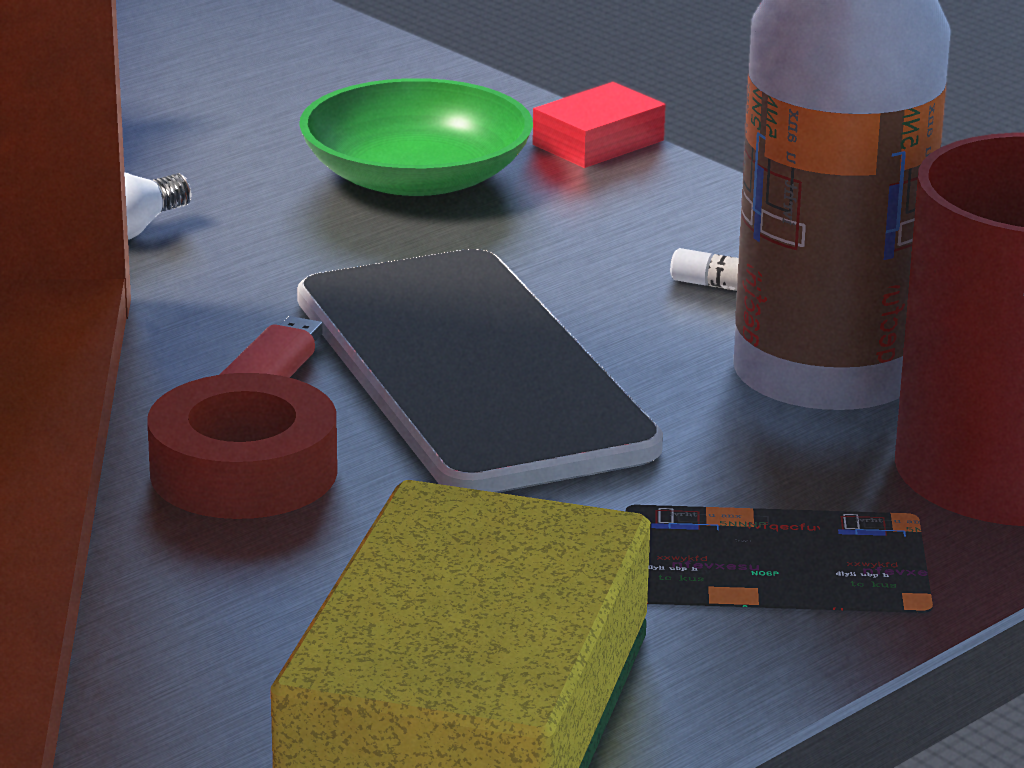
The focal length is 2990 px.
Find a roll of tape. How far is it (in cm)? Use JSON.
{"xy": [242, 445], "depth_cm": 87.3}
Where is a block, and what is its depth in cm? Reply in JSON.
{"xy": [598, 124], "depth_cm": 110.4}
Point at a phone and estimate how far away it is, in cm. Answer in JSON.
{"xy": [478, 372], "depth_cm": 94.0}
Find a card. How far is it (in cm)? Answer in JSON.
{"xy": [786, 559], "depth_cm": 85.6}
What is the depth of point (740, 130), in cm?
358.2
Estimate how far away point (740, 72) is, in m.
3.749
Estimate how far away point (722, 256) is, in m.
1.012
